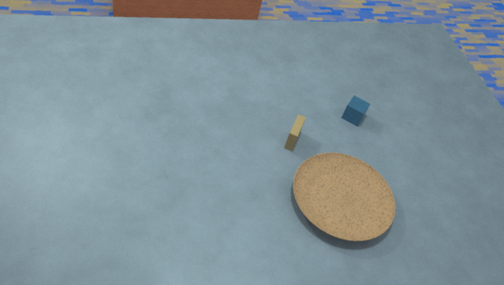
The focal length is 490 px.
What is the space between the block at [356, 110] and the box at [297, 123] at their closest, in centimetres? 11.0 centimetres
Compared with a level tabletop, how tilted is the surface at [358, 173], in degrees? 25°
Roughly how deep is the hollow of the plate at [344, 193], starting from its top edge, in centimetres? 2.0 centimetres
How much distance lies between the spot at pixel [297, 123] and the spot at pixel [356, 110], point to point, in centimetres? 14.8 centimetres
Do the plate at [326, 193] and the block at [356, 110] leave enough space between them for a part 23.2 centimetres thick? No
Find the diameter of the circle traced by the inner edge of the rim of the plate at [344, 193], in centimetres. 18.8 centimetres
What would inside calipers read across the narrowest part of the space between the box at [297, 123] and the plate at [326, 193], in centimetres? 4.0 centimetres
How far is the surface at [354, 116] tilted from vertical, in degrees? 0°
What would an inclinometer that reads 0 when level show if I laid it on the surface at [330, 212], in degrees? 0°
